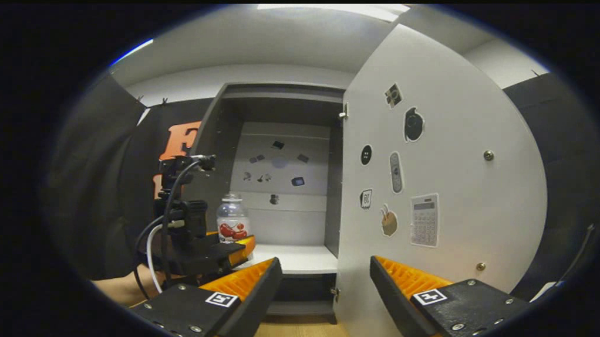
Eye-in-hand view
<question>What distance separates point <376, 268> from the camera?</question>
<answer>~11.2 centimetres</answer>
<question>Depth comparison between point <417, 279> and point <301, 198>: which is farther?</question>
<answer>point <301, 198></answer>
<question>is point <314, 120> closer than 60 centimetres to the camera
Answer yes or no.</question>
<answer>no</answer>
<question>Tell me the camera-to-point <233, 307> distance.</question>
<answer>~5.9 centimetres</answer>
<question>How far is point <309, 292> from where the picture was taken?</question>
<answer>~56.9 centimetres</answer>
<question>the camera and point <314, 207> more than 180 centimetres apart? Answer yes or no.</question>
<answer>no</answer>
